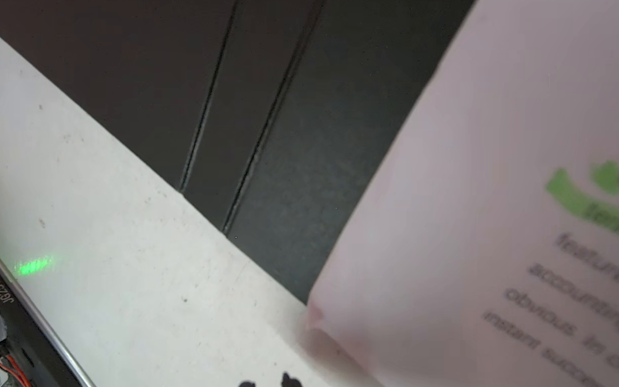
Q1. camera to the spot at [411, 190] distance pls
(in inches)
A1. 3.0 inches

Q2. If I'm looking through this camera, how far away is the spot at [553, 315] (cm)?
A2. 7.2 centimeters

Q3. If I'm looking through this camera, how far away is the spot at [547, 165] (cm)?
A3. 6.5 centimeters

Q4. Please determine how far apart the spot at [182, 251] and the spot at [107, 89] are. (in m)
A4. 0.058 meters

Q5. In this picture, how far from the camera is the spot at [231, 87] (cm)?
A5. 8.8 centimeters

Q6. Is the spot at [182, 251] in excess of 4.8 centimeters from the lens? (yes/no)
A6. yes

